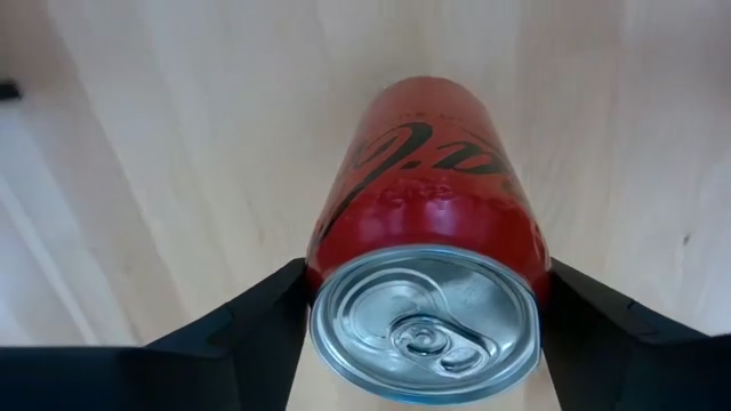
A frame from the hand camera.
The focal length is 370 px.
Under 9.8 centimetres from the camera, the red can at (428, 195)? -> yes
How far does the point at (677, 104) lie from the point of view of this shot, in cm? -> 18.1 centimetres
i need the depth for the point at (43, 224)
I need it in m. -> 0.241 metres
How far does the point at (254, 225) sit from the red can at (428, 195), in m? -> 0.175 metres
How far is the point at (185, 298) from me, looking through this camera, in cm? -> 25.6 centimetres
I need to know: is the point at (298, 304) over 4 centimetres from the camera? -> yes
